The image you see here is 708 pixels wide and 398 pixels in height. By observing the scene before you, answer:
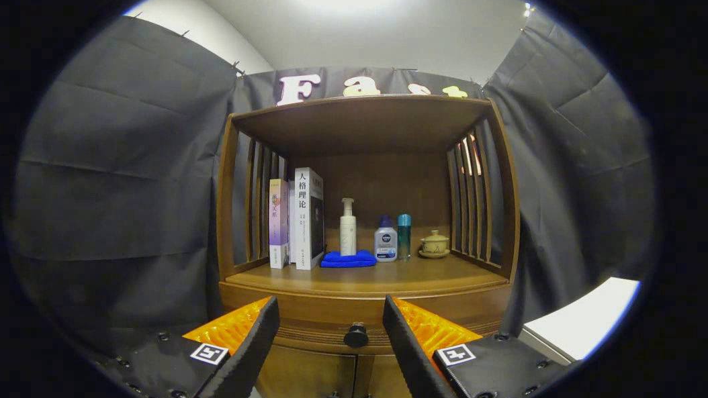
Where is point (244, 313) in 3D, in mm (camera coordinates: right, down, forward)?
(-65, 78, 103)

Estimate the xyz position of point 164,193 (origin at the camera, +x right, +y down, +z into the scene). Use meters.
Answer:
(-0.748, -0.042, 0.638)

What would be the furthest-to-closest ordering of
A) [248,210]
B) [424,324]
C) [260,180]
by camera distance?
[260,180], [248,210], [424,324]

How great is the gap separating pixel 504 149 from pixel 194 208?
1.04m

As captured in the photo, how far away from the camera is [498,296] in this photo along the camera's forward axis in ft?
0.96

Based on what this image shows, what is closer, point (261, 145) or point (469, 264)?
point (469, 264)

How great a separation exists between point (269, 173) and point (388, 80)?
54.05 inches

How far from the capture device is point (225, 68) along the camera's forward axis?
1094mm

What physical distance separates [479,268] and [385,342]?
0.28m

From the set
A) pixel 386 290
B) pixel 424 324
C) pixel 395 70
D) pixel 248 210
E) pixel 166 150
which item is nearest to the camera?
pixel 424 324

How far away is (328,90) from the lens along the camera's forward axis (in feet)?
4.35

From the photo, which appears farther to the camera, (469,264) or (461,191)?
(461,191)

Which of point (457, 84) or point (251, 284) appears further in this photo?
point (457, 84)

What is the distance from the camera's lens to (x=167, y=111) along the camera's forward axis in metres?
0.65

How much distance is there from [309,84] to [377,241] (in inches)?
52.26

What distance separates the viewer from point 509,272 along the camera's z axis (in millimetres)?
303

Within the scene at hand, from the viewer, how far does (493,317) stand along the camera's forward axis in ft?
0.94

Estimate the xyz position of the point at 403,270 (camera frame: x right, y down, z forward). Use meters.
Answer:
(0.114, 0.181, 0.463)

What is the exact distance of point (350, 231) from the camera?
1.866 ft

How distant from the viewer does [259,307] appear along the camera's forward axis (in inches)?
4.53

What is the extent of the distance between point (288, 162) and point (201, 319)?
840mm

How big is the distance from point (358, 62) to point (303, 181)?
269.7 cm

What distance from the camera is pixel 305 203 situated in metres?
0.49
